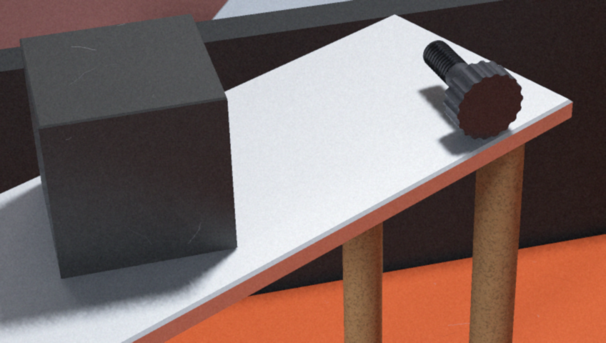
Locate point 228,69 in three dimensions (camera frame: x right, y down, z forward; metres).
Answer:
(-0.034, -0.046, 0.674)

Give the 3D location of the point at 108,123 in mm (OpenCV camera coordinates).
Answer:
(-53, -13, 406)

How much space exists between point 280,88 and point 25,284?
12.8cm

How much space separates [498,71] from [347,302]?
15.7 cm

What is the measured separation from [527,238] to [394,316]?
91 millimetres

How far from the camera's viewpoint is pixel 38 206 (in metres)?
0.461

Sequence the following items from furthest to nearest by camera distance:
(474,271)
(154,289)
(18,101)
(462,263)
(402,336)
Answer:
(462,263) → (402,336) → (18,101) → (474,271) → (154,289)

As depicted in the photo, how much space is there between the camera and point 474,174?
2.425 feet

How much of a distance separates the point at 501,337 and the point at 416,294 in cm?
20.0

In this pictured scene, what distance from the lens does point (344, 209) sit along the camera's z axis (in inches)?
17.92

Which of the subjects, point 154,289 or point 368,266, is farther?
point 368,266

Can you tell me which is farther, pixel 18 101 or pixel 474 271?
pixel 18 101

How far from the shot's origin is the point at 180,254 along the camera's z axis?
43.5 cm

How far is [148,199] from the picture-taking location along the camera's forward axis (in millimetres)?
422

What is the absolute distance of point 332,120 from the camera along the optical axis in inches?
19.58

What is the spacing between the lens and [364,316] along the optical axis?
601 millimetres

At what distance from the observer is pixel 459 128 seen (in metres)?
0.483
